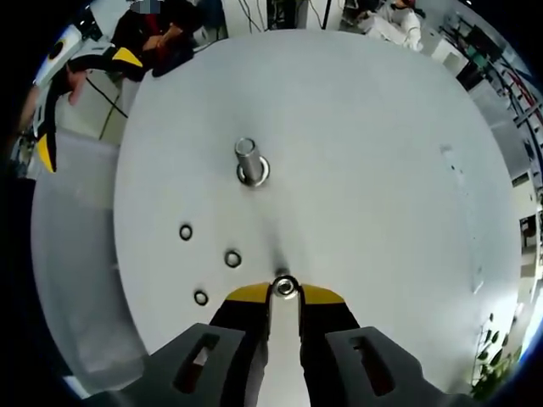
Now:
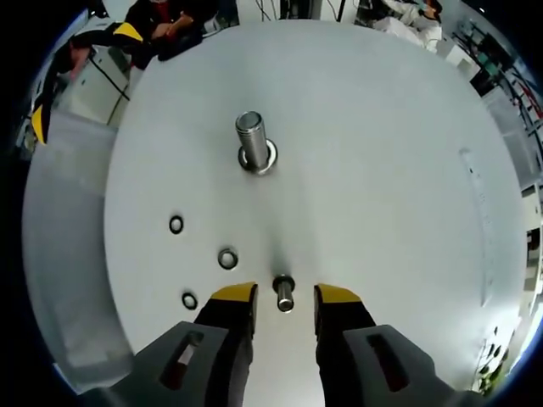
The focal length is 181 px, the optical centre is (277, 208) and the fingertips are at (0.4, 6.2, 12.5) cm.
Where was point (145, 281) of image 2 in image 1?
[159, 284]
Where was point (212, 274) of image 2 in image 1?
[219, 272]
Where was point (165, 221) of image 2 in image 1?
[175, 230]
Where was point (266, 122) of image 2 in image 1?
[259, 141]
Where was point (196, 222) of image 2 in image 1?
[203, 229]
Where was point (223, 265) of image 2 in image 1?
[228, 264]
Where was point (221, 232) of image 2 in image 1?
[226, 237]
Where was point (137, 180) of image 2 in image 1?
[145, 194]
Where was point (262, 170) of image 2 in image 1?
[258, 182]
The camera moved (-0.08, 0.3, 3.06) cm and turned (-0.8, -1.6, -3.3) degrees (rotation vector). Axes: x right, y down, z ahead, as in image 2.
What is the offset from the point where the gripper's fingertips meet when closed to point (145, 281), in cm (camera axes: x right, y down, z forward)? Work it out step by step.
Match in image 1: (159, 284)
Lens distortion: too large to triangulate
Estimated depth ~ 14.7 cm
Right of the camera ~ -14.6 cm
Down from the camera ~ 8.0 cm
Offset = (right, down, depth) - fingertips = (-14.6, 8.0, 14.7) - (0.4, 6.2, 12.5) = (-15.0, 1.8, 2.2) cm
Between the fingers? no
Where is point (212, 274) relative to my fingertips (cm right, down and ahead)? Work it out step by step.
Match in image 1: (219, 272)
Lens distortion: small
Without the rotation = (219, 272) rotated by (0.8, 1.6, 3.3) degrees = (221, 265)
Shift in x = 221 - 212 = 9 px, too small to triangulate
Estimated depth ~ 14.9 cm
Right of the camera ~ -6.0 cm
Down from the camera ~ 6.0 cm
Offset = (right, down, depth) - fingertips = (-6.0, 6.0, 14.9) - (0.4, 6.2, 12.5) = (-6.4, -0.2, 2.4) cm
Between the fingers? no
